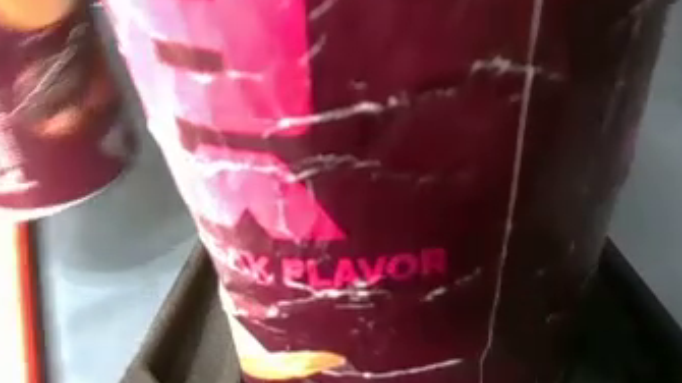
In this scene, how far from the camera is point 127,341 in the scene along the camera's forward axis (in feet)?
0.798

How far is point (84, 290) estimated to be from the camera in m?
0.260

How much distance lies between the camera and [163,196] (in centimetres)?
29.4

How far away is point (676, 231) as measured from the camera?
283mm

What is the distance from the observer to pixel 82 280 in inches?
10.39

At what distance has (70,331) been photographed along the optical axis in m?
0.248

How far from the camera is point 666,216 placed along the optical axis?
288 millimetres
